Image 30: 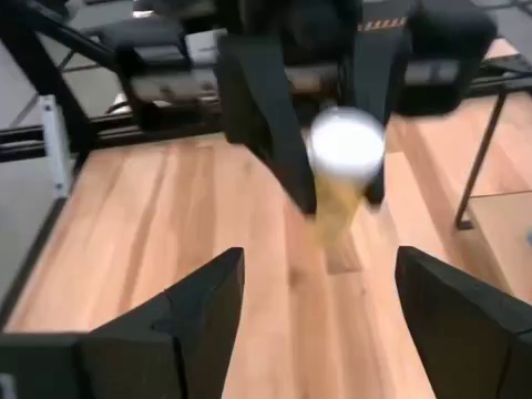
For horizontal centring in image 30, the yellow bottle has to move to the left.
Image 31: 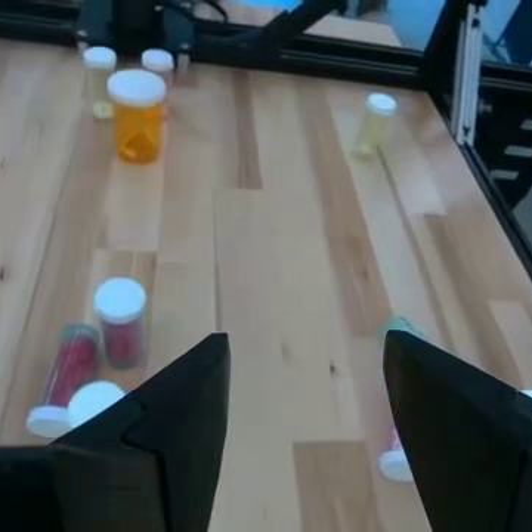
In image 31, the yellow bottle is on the left.
